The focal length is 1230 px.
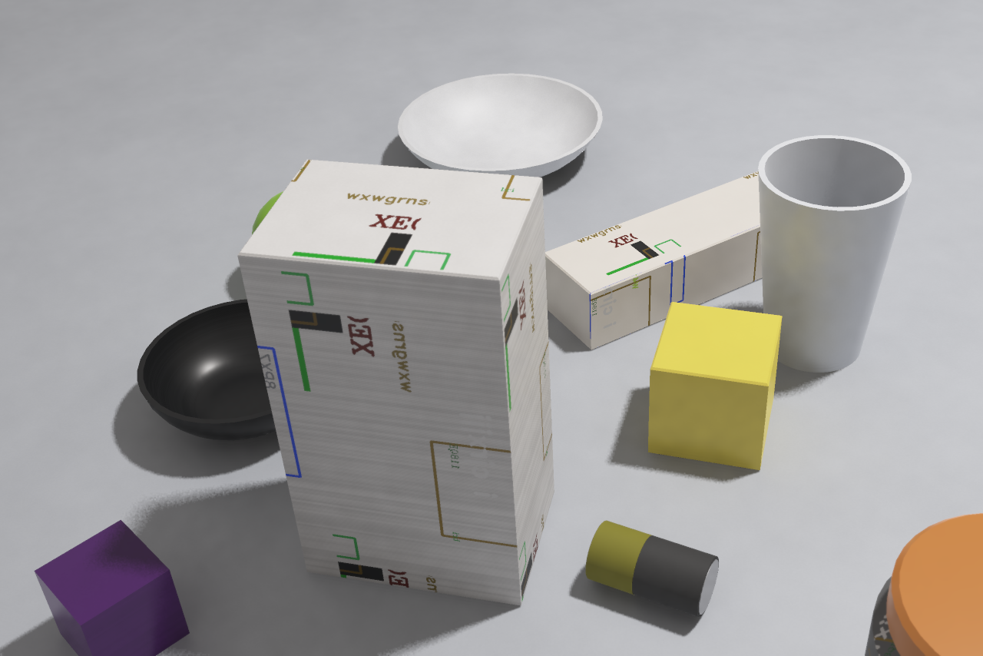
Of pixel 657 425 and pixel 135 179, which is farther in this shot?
pixel 135 179

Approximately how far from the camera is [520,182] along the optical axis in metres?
0.470

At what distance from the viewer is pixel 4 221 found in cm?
79.9

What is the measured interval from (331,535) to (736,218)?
0.297 meters

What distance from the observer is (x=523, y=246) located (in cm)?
45.2

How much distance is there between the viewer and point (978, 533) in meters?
0.379

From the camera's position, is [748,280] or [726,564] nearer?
[726,564]

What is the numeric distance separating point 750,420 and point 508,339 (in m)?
0.167

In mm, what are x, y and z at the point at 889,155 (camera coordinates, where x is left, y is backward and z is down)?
(-193, -598, -84)

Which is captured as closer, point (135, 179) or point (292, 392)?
point (292, 392)

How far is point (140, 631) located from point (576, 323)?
27.7 cm

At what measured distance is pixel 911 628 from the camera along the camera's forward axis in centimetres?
35.3

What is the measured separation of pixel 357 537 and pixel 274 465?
9.6cm

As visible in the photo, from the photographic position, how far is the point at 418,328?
44.2 centimetres

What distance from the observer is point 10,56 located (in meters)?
1.007

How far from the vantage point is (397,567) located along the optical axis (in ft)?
1.727

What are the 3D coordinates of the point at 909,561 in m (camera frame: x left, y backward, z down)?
(-0.126, -0.372, 0.070)
